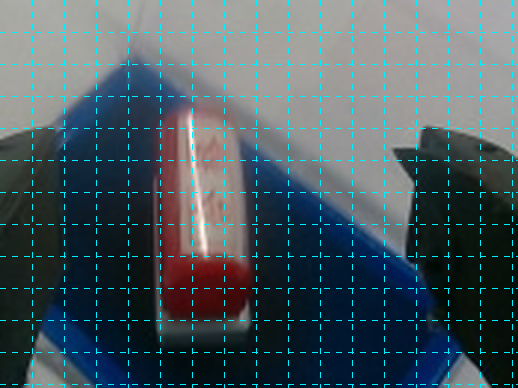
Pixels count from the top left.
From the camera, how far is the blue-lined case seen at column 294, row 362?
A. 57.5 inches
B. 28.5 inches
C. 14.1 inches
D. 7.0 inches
D. 7.0 inches
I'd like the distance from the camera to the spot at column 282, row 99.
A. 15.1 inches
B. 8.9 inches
B. 8.9 inches
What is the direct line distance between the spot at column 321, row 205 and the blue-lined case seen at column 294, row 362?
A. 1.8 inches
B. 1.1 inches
A. 1.8 inches
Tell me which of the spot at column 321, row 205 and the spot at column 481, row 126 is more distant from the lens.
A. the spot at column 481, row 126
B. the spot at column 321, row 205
A. the spot at column 481, row 126
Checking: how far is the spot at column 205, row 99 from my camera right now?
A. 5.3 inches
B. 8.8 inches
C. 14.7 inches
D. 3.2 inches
B. 8.8 inches
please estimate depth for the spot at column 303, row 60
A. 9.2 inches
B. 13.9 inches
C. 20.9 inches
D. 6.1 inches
A. 9.2 inches
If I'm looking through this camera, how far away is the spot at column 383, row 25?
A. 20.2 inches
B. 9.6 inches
B. 9.6 inches
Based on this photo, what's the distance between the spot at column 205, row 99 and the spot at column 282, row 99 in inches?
1.1 inches
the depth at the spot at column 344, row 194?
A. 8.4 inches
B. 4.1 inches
A. 8.4 inches
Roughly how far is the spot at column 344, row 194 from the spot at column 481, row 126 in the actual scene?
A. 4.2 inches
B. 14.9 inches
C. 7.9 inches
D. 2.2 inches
D. 2.2 inches
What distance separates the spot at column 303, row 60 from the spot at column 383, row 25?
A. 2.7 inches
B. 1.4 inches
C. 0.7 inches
B. 1.4 inches
